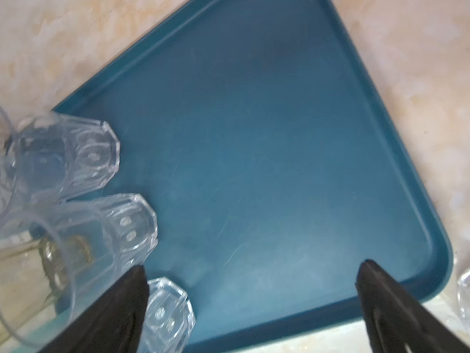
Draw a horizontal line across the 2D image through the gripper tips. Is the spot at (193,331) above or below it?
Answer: below
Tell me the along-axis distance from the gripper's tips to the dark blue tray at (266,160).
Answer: approximately 11.5 cm
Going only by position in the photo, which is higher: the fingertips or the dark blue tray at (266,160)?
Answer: the dark blue tray at (266,160)
